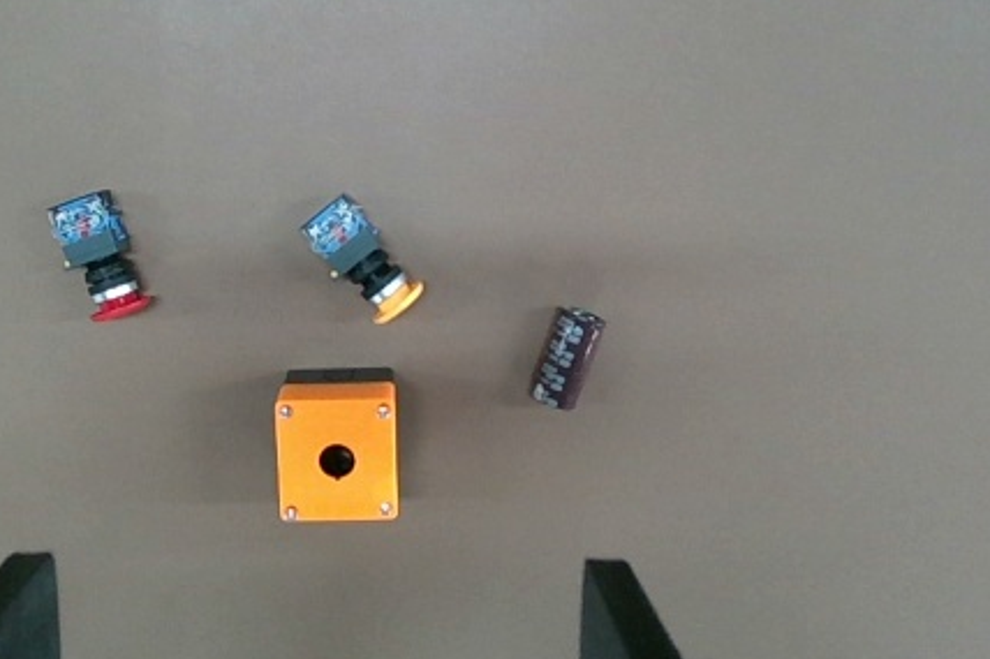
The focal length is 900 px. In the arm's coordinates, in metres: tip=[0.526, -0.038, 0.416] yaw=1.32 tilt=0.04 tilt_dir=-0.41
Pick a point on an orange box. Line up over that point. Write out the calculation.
Orange box: pixel (331, 412)
Where the gripper would land: (367, 252)
Offset right in the image ≈ -0.022 m
Offset up in the image ≈ -0.092 m
Image right, in the arm's axes = (cos(yaw), sin(yaw)) = (cos(1.32), sin(1.32)) = (0.248, 0.969)
Image up, in the arm's axes = (-sin(yaw), cos(yaw)) = (-0.969, 0.248)
Move = offset right × image right + offset up × image up = -0.022 × (0.248, 0.969) + (-0.092) × (-0.969, 0.248) = (0.084, -0.044) m
Target = tip + move = (0.526, -0.038) + (0.084, -0.044) = (0.610, -0.082) m
Length of the move = √(0.084² + (-0.044)²) = 0.095 m
Lined up before moving (within 0.02 m)? 0.095 ≥ 0.02, so no
